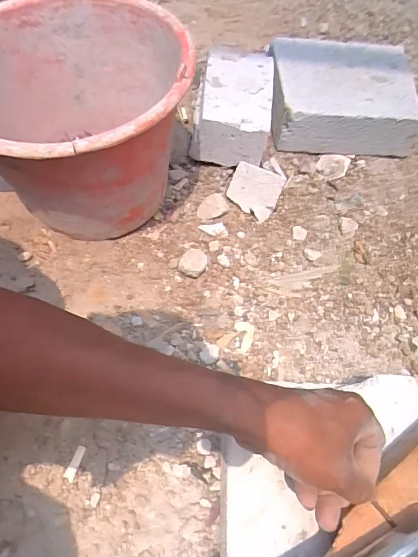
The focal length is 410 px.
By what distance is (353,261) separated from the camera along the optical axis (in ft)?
1.862

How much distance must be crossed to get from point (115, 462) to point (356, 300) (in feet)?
1.172

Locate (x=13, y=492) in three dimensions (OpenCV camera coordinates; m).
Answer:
(-0.202, 0.222, 0.407)

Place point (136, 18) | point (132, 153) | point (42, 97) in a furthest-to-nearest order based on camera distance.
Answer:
point (42, 97), point (136, 18), point (132, 153)

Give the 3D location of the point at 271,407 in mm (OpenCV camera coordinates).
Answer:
(43, 88, 275)

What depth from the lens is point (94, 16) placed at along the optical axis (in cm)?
51.4

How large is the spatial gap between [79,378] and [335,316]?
361 mm

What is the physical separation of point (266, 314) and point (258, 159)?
236 mm

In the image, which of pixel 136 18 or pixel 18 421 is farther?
pixel 136 18

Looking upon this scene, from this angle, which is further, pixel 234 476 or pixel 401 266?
pixel 401 266

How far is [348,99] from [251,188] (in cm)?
19.5

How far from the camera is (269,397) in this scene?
28.0 cm

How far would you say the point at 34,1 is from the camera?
49.0 centimetres

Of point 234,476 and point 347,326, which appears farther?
point 347,326

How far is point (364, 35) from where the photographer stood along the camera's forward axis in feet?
2.594

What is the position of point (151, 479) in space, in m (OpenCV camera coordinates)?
(-0.061, 0.216, 0.425)

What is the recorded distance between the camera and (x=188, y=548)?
39.4cm

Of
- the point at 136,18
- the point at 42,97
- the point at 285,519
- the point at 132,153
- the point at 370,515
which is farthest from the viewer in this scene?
the point at 42,97

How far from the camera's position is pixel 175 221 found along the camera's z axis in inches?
23.12

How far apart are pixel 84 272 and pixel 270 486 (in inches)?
13.43

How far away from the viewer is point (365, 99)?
617mm

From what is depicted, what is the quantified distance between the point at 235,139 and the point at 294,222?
0.474 feet

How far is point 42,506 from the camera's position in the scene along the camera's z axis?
0.404 m
